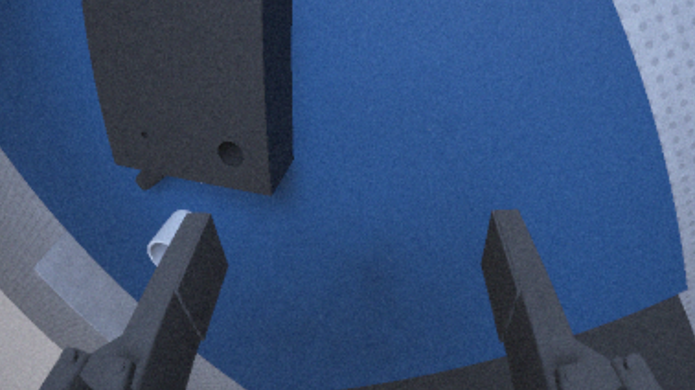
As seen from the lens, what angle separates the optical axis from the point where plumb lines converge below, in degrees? approximately 39 degrees
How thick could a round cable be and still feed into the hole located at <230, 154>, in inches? approximately 0.7in
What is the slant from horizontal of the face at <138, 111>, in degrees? approximately 0 degrees
